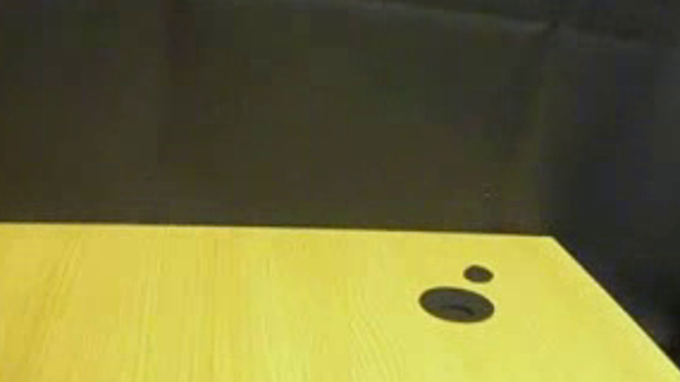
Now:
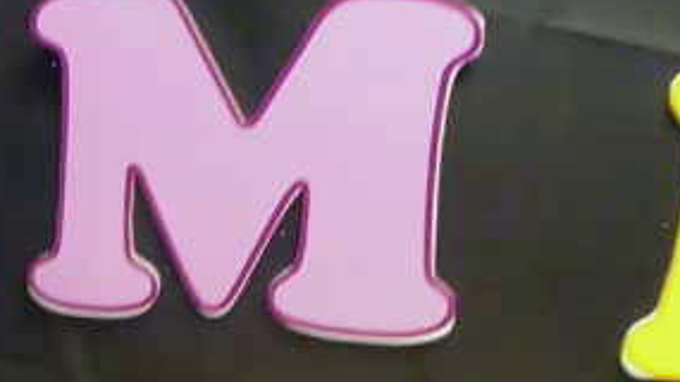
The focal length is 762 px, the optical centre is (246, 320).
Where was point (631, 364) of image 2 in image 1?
out of view
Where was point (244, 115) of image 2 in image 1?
out of view
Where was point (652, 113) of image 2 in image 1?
out of view
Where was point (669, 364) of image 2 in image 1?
out of view
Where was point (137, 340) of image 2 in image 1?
out of view
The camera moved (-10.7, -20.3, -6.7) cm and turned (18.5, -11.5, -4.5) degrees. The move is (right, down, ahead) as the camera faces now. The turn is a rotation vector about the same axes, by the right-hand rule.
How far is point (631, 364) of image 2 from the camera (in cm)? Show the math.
In image 1: out of view, so can't triangulate
Depth by eye ≈ 58.8 cm
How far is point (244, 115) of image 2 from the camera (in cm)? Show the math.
In image 1: out of view, so can't triangulate
Depth by eye ≈ 55.7 cm
